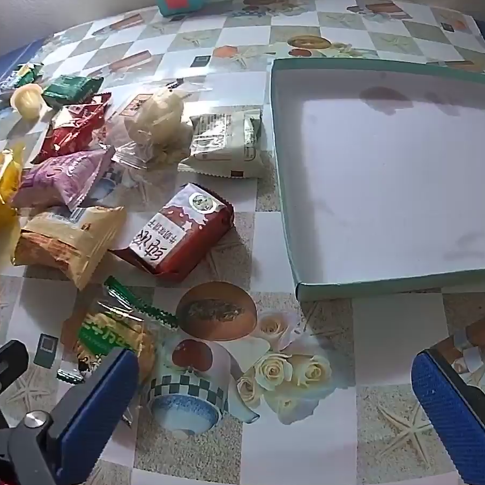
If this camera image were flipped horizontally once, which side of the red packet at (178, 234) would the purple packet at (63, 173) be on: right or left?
right
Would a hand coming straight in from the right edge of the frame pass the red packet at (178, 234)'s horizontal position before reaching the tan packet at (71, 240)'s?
yes
